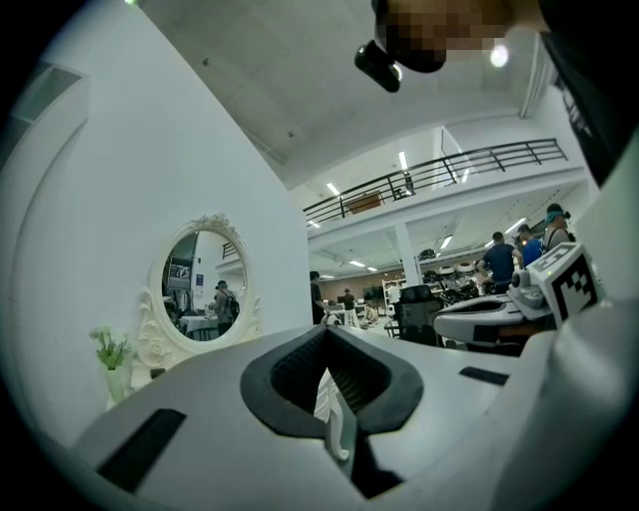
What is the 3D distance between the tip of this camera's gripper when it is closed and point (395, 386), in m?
0.073

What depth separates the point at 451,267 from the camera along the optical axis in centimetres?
219.6

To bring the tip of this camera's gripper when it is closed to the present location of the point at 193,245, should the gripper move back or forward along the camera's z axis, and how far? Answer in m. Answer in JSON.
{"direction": "forward", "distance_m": 0.500}

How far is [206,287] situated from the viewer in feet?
2.092

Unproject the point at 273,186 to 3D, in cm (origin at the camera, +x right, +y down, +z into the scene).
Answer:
(-42.3, -59.8, 122.0)

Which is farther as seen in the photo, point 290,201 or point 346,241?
point 346,241

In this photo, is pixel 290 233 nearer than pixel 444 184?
Yes

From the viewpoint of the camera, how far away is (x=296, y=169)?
466.3 centimetres

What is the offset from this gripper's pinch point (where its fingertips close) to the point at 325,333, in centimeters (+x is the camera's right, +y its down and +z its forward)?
(-0.5, 0.3, -1.0)

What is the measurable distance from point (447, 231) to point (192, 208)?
16.764ft

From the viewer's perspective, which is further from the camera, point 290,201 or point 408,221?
point 408,221

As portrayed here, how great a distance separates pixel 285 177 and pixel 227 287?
5175 millimetres

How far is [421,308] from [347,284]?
456.9 cm

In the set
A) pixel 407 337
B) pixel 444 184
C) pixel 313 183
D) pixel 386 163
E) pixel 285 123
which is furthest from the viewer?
pixel 313 183

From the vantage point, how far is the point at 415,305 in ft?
4.549

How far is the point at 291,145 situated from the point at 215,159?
4487 mm

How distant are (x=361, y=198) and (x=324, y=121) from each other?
2.635m

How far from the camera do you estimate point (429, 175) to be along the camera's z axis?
9.284ft

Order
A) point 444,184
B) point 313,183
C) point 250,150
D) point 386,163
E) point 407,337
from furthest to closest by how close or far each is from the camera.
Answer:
point 313,183 → point 386,163 → point 444,184 → point 407,337 → point 250,150

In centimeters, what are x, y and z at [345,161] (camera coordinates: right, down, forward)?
(72.0, -276.3, 402.4)

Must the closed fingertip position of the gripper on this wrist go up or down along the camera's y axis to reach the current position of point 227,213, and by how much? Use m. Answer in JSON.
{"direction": "up", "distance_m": 0.292}

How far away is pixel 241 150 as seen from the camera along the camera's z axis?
945 mm

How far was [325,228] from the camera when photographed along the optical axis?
351.2 cm

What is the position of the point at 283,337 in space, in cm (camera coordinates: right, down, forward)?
(-2.5, 5.5, 9.0)

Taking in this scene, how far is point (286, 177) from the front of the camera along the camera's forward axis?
4.915m

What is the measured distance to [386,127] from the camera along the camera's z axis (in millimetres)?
3208

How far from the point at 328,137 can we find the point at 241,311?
4.999 meters
